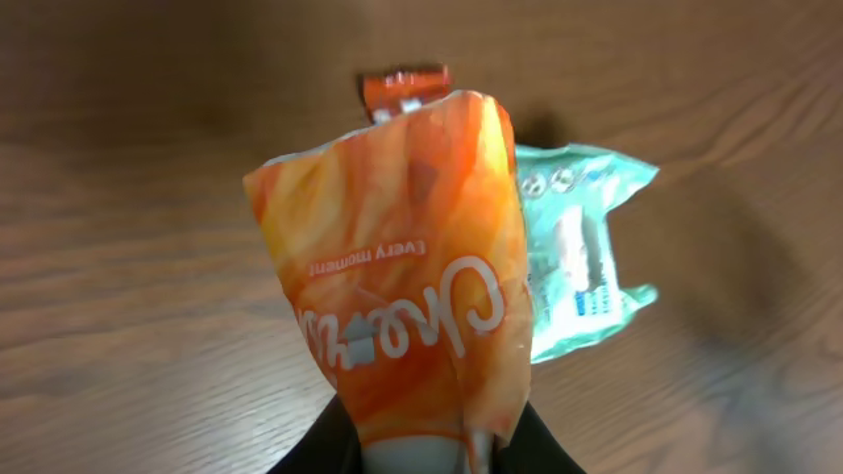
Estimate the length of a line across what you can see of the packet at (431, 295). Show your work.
Real span ≈ 3.9 cm
Opposite edges: (307, 342), (526, 261)
Apparent span = √((526 - 307)² + (342 - 261)²) = 233 px
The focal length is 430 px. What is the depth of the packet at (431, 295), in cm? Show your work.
Distance = focal length · real span / apparent span = 430 · 3.9 / 233 = 7.2 cm
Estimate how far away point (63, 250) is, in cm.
16.9
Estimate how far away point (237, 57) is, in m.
0.195
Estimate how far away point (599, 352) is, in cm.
28.3
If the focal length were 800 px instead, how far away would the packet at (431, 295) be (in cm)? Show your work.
Distance = focal length · real span / apparent span = 800 · 3.9 / 233 = 13.4 cm
